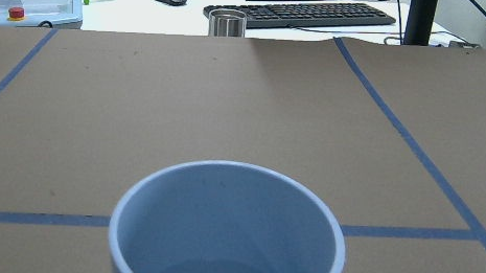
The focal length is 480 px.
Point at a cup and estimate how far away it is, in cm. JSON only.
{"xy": [223, 245], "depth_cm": 20.7}
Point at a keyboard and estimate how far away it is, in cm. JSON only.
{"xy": [310, 15], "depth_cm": 114.8}
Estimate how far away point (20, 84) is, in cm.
51.1
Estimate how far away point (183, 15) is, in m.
1.154
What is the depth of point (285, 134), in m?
0.439
